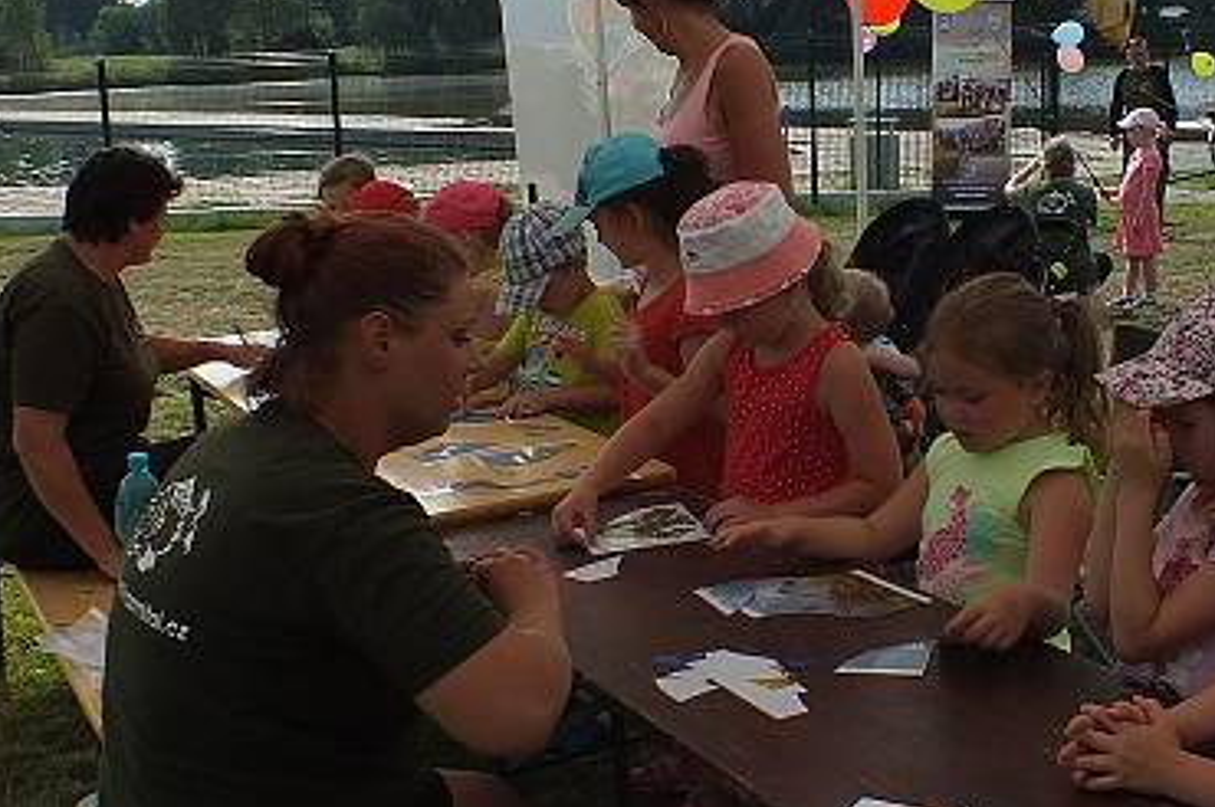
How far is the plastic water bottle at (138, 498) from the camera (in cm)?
350.0
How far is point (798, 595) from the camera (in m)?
2.526
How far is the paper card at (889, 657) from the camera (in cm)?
222.7
